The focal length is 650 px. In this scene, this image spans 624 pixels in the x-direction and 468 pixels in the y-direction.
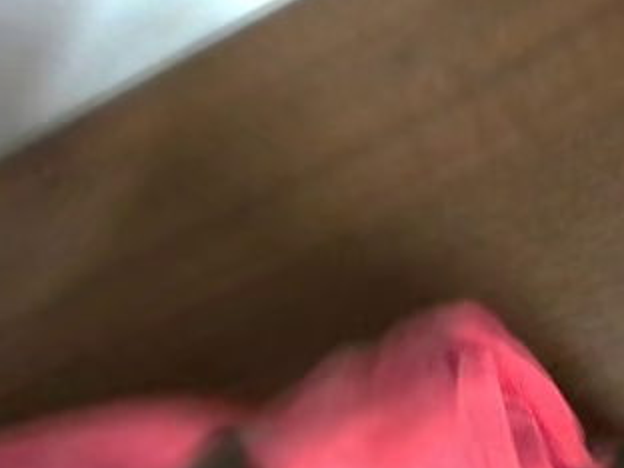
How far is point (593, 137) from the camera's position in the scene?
340 millimetres

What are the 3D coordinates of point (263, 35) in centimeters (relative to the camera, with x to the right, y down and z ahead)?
(-2.9, -12.5, 41.8)

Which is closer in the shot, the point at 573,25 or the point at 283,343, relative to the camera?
the point at 573,25

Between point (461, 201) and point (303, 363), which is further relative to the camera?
point (303, 363)

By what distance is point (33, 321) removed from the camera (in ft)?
1.499

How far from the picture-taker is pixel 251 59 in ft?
1.375

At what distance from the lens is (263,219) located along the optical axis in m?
0.406

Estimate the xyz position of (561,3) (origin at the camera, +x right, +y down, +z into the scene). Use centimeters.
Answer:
(14.3, -13.3, 35.2)

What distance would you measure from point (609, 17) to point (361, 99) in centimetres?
15.1

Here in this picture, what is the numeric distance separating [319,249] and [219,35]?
15.3 cm

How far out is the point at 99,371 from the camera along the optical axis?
0.436m

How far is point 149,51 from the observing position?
1.398 ft

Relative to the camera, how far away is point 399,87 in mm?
383

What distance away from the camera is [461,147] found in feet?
1.201

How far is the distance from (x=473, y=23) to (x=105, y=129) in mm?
247

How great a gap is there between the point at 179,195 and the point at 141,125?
55 millimetres

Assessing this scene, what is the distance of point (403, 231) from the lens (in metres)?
0.374

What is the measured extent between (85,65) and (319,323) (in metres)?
0.211

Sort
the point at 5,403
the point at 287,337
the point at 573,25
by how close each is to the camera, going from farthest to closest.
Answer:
the point at 5,403 → the point at 287,337 → the point at 573,25

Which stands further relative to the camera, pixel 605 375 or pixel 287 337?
pixel 287 337

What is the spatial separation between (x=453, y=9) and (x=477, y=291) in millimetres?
167

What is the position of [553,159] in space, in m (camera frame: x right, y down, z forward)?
(0.135, -0.042, 0.346)

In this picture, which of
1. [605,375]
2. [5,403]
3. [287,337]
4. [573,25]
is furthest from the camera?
[5,403]
